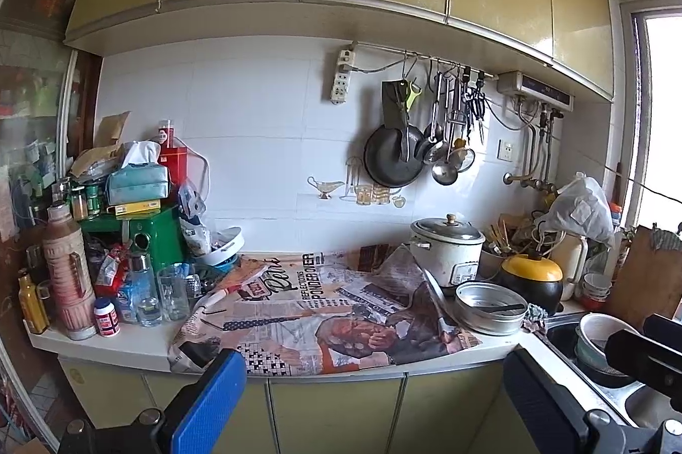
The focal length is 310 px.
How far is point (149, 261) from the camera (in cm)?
59.4
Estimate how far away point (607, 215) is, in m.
0.866
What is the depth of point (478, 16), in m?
0.630
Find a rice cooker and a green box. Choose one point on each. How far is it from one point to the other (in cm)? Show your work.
Rice cooker: pixel (447, 249), depth ~ 90.4 cm
Green box: pixel (152, 242), depth ~ 66.6 cm
Offset in the image plane ~ 80.1 cm
Depth offset = 90.4 - 66.6 = 23.8 cm
Distance = sqrt(offset in the image plane**2 + depth offset**2) = sqrt(80.1**2 + 23.8**2) = 83.6 cm
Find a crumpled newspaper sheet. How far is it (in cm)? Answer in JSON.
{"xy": [333, 316], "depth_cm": 79.7}
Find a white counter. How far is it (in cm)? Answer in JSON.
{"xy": [122, 347], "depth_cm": 52.2}
